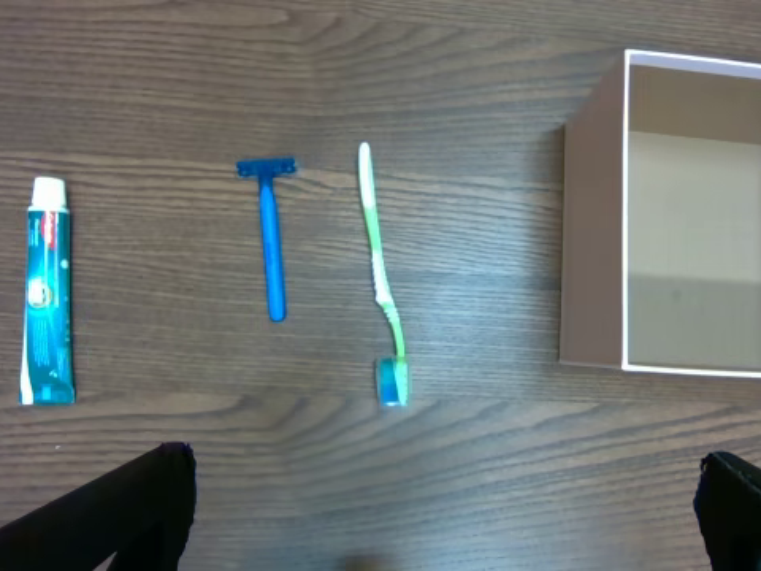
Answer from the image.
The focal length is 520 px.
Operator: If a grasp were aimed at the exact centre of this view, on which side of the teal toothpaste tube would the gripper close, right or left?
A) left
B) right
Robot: B) right
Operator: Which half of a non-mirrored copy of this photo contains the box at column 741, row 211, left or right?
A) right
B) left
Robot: A) right
